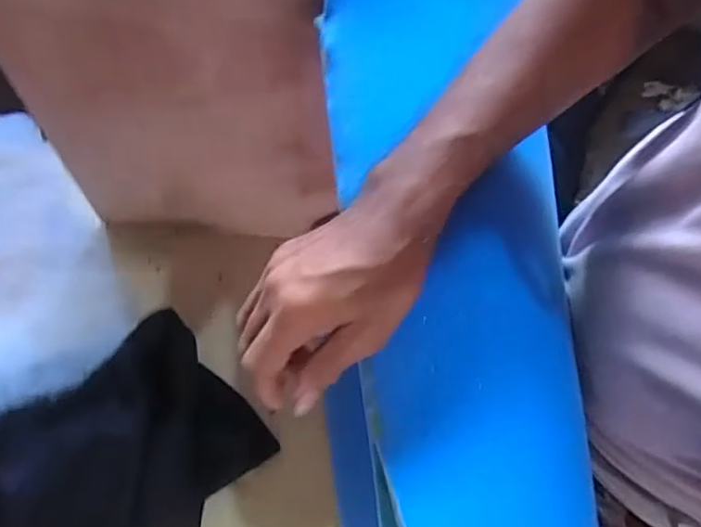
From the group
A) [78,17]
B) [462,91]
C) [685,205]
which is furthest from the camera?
[78,17]

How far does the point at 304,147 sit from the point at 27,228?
0.492 meters

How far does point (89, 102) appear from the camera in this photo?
642 mm

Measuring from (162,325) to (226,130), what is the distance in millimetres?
283

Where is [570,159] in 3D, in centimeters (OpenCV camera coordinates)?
(22.1, -10.5, 60.8)

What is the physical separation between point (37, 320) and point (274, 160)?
0.419 meters

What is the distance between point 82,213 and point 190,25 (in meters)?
0.458

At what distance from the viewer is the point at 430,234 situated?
321mm

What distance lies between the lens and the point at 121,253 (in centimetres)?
86.4

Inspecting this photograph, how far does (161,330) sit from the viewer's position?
76.9cm

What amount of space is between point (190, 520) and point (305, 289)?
1.821ft

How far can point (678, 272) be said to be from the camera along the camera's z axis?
12.54 inches

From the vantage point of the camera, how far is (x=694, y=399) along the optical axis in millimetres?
317

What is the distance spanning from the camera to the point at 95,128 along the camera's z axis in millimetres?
688

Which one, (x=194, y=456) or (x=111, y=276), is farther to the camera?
(x=111, y=276)

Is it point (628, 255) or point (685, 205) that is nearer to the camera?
point (685, 205)

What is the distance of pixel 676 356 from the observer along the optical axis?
32.4 cm

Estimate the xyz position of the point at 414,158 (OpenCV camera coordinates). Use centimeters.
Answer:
(3.6, -6.1, 33.8)

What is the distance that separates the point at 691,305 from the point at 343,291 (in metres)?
0.179

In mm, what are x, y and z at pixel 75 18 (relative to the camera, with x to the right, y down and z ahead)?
(-262, -233, 532)

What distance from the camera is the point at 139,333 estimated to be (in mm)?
755

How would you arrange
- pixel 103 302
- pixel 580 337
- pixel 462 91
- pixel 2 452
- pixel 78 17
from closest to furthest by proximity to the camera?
pixel 462 91
pixel 580 337
pixel 78 17
pixel 2 452
pixel 103 302

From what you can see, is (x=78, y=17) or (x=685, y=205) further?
(x=78, y=17)
